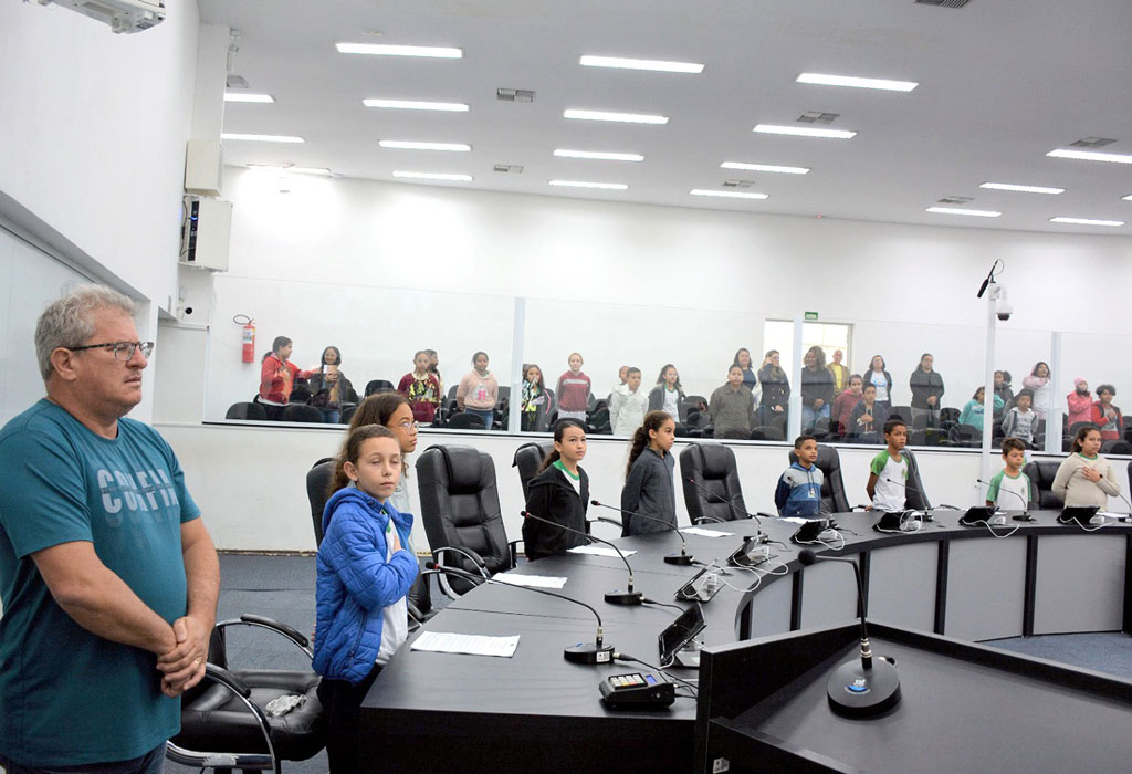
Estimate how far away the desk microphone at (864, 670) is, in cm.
111.7
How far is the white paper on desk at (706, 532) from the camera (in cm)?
442.6
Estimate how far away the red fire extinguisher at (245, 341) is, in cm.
691.8
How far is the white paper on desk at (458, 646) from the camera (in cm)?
204.9
